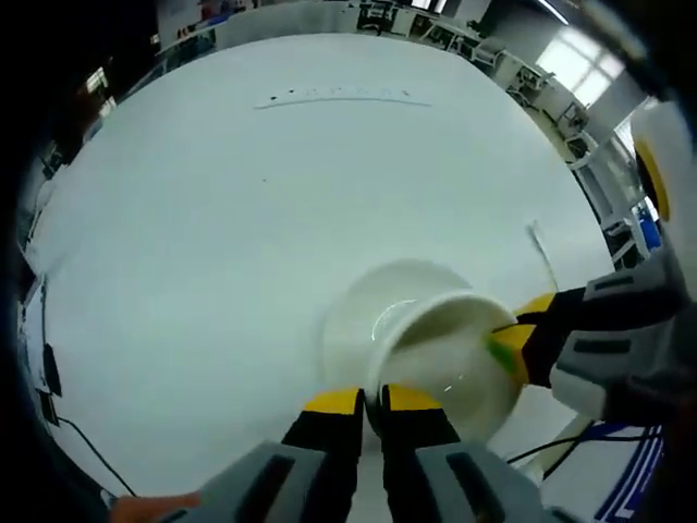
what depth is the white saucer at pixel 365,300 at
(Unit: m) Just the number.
0.197
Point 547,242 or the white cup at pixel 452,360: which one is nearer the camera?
white cup at pixel 452,360
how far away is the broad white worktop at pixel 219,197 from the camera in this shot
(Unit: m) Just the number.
0.202
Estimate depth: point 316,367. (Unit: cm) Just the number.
17.5
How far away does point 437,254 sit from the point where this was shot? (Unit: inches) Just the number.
8.8
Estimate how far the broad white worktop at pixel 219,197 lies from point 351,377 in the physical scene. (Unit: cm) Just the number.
22.6
